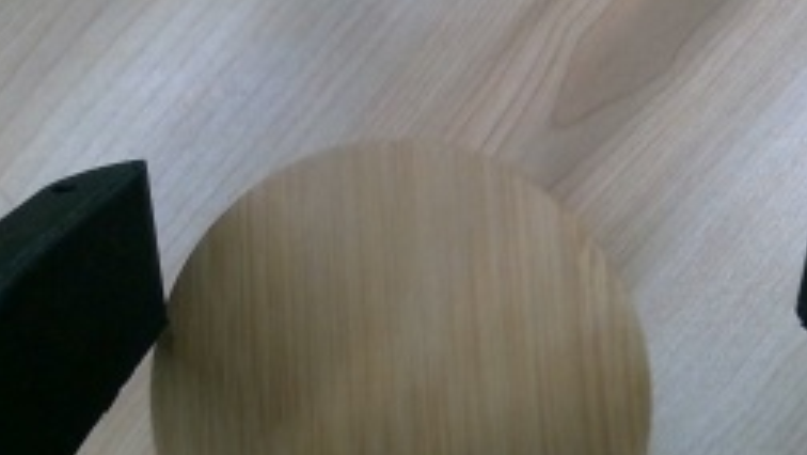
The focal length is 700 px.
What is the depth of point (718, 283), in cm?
17.4
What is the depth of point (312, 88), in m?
0.19
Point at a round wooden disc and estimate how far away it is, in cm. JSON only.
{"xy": [401, 382], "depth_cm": 9.4}
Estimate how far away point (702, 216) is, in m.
0.18
